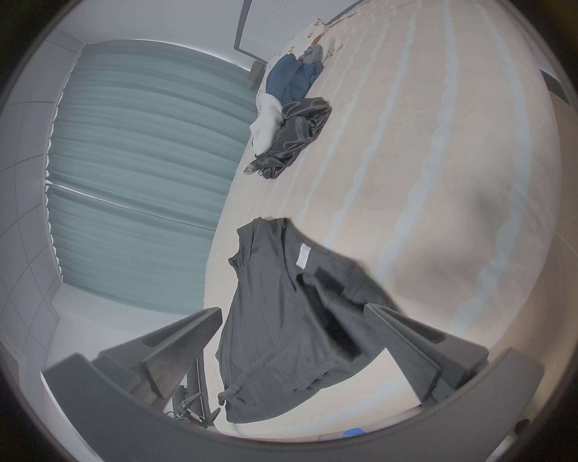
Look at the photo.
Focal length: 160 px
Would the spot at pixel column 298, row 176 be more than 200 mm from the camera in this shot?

Yes.

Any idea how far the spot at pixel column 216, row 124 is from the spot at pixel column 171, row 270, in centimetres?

About 180.9 cm.

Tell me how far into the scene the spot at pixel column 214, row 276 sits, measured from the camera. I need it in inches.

About 35.3 in.

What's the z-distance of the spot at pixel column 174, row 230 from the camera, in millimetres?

About 1516 mm.

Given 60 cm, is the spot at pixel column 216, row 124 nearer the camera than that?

No.

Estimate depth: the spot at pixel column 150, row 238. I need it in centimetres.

About 143.3 cm.

